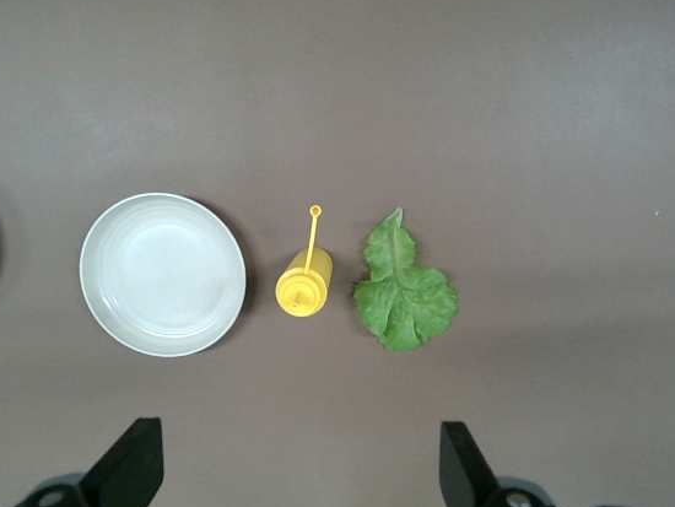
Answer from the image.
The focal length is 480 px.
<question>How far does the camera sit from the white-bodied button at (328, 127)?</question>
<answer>The camera can't see the white-bodied button from here.</answer>
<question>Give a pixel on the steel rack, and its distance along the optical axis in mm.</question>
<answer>I can't find the steel rack in this picture.</answer>
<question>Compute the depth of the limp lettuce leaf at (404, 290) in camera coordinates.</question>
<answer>I'd say 569 mm.</answer>
